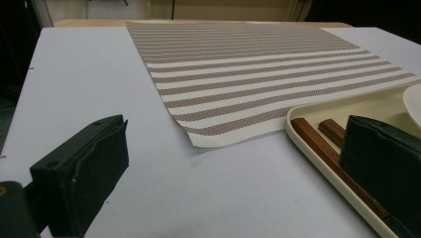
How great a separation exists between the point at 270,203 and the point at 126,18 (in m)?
2.627

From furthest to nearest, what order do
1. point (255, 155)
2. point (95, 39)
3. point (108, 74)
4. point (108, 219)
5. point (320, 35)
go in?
1. point (320, 35)
2. point (95, 39)
3. point (108, 74)
4. point (255, 155)
5. point (108, 219)

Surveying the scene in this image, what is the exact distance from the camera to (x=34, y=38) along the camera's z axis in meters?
1.105

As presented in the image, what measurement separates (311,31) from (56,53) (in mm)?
495

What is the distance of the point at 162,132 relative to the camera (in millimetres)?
183

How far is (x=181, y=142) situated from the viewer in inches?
7.05

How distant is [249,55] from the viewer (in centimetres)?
33.3

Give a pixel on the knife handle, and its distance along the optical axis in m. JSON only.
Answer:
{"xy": [318, 142], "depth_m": 0.184}

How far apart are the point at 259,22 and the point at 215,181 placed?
1.436 feet

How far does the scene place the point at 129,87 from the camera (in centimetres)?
22.4

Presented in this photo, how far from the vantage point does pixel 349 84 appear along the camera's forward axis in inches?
12.11

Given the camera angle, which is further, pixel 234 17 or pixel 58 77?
pixel 234 17

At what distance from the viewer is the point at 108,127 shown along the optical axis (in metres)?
0.077

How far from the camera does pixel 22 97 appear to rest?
0.190m

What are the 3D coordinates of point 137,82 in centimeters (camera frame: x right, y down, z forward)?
(-7.8, -4.0, 23.3)

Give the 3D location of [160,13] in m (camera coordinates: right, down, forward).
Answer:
(-0.311, -0.667, 1.355)

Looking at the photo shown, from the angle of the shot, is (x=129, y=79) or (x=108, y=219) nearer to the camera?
(x=108, y=219)

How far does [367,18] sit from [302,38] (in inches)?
42.96
